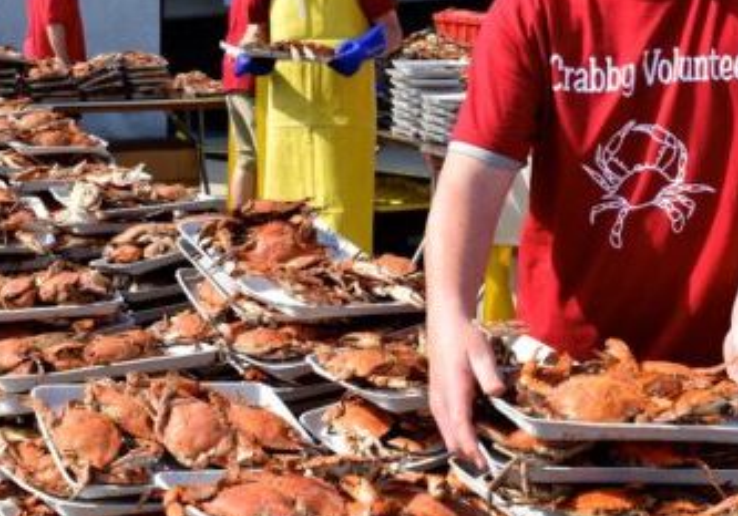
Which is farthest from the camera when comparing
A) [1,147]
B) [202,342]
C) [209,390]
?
[1,147]

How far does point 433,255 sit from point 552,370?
12.4 inches

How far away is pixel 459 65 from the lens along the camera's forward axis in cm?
826

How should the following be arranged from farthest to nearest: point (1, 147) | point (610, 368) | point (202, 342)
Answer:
point (1, 147), point (202, 342), point (610, 368)

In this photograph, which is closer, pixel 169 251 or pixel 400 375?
pixel 400 375

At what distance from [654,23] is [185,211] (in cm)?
251

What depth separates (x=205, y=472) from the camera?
2.57m

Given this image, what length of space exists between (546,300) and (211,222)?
5.06ft

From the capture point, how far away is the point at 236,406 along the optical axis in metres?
2.86

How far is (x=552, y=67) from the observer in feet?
8.73

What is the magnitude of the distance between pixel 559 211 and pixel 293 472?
2.51 ft

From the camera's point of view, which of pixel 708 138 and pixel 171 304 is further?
pixel 171 304

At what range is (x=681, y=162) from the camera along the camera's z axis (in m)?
2.68

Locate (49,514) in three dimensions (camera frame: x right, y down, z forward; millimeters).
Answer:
(-588, 474, 2705)

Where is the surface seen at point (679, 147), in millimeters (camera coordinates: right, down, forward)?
(577, -206, 2674)

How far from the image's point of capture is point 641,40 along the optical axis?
264 centimetres

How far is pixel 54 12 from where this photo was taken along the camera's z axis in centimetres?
1051

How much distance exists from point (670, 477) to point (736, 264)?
22.7 inches

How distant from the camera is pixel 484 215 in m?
2.59

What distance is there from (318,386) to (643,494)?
1129 mm

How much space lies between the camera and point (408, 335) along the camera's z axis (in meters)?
3.29

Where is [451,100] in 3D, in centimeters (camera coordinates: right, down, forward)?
(44, -85, 779)

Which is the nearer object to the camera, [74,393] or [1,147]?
[74,393]
